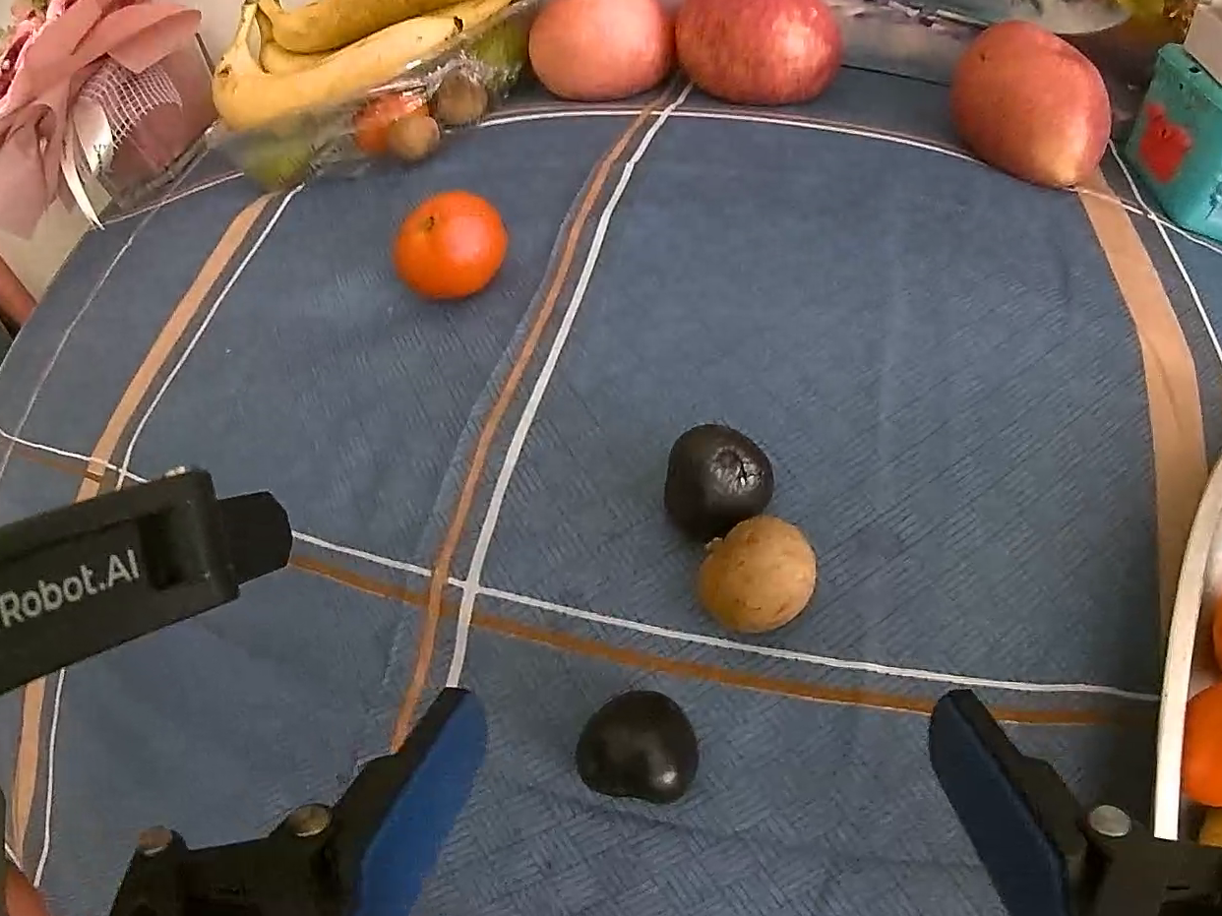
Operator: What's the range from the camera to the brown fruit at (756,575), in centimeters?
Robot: 12.4 centimetres
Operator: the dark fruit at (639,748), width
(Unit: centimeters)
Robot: 2.5 centimetres
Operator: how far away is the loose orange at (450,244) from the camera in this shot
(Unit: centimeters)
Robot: 16.5 centimetres
